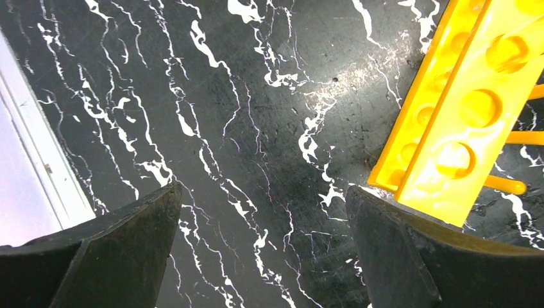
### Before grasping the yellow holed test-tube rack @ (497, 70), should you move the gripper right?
Yes.

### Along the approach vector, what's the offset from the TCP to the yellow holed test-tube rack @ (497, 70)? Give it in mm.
50

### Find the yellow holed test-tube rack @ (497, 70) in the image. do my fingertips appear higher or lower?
Lower.

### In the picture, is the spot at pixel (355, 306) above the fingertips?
No.

